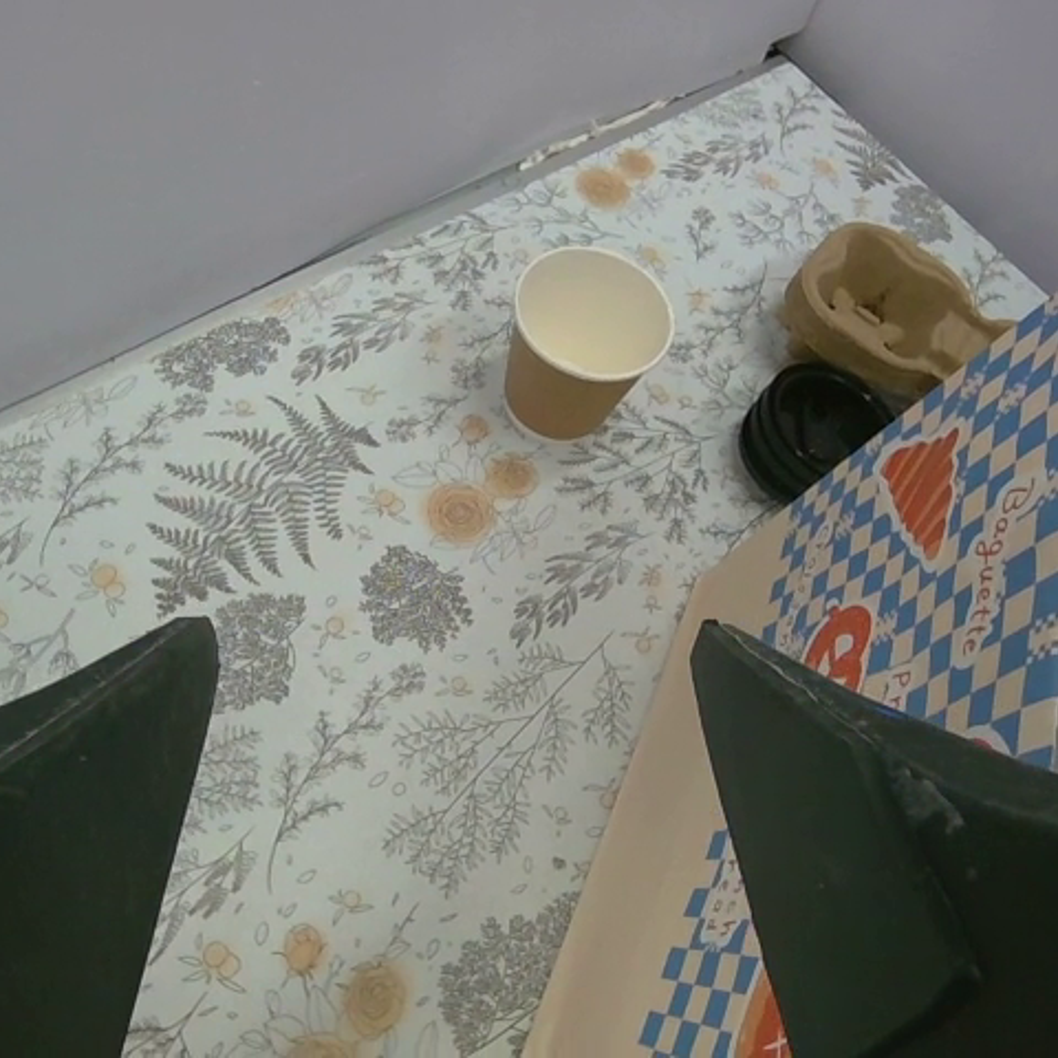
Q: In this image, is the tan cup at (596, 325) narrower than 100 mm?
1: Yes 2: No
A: 1: Yes
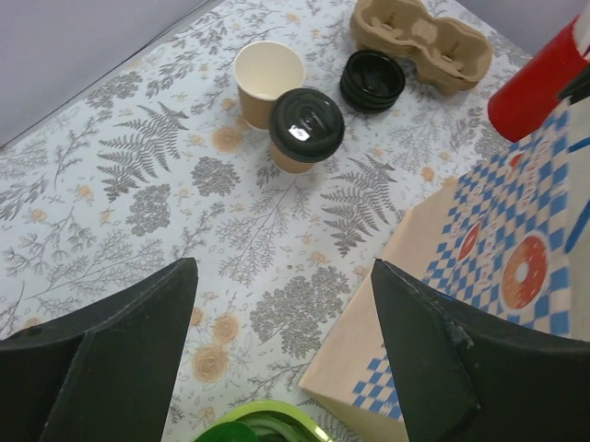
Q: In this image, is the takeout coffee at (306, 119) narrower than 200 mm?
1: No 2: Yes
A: 2: Yes
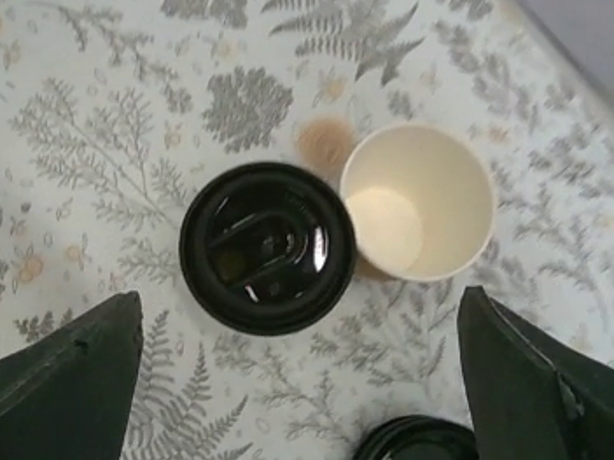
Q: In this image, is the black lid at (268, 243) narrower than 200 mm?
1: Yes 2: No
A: 1: Yes
